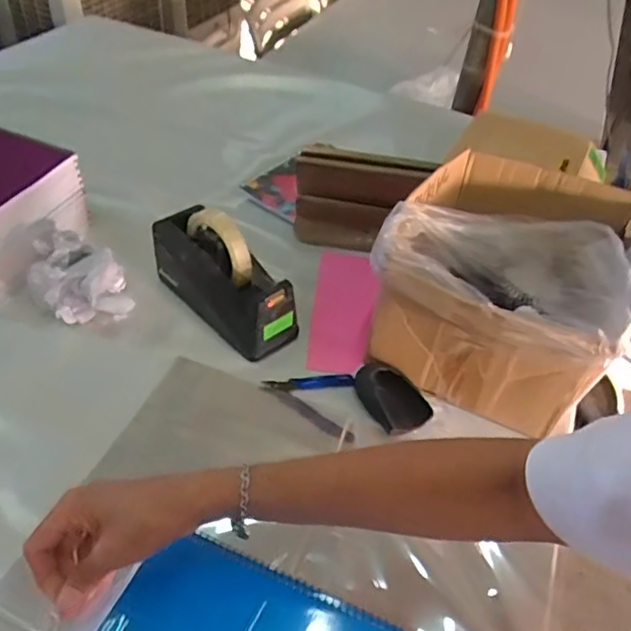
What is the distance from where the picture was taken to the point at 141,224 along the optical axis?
849 millimetres

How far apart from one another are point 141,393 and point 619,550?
0.500m

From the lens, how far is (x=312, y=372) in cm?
69.4

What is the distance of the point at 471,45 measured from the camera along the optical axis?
1.137 meters

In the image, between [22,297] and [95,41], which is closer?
[22,297]

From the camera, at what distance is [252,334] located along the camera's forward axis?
2.223ft

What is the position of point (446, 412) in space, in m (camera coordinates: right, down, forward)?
(0.147, 0.109, 0.654)

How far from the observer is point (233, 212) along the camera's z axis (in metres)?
0.864

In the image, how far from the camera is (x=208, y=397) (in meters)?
0.654

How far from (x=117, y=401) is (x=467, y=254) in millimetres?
440

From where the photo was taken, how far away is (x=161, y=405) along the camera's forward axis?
644mm

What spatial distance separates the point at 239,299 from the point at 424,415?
0.807ft

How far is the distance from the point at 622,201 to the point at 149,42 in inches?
38.55

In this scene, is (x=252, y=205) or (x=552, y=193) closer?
(x=552, y=193)

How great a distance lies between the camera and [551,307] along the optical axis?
0.711m

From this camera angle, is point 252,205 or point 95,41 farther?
point 95,41

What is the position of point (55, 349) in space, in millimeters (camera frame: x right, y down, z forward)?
(-304, 40, 695)

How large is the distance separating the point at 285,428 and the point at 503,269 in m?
0.347

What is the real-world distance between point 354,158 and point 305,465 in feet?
1.544

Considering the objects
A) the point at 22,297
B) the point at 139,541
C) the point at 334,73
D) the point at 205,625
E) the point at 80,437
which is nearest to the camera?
the point at 139,541

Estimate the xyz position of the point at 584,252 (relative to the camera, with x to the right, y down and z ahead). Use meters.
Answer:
(0.314, -0.074, 0.683)

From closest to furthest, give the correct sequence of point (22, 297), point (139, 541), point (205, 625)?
1. point (139, 541)
2. point (205, 625)
3. point (22, 297)

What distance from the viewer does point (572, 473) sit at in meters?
0.311
